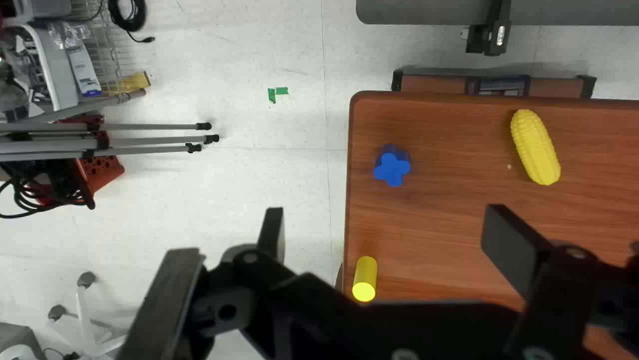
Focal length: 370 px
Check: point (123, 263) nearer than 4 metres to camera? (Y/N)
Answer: Y
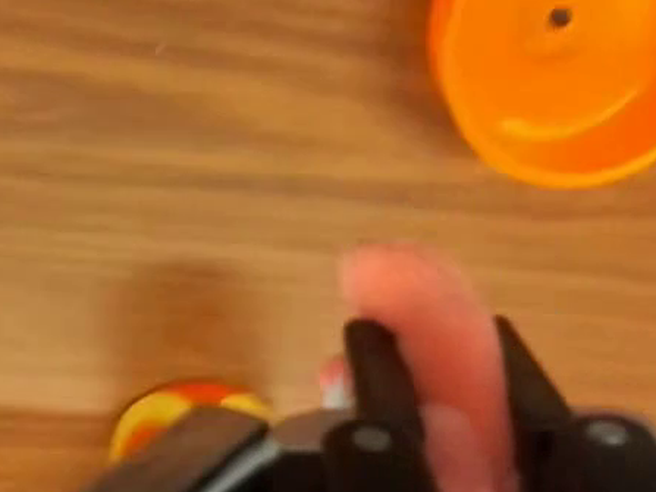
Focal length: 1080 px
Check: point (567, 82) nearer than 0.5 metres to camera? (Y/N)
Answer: Y
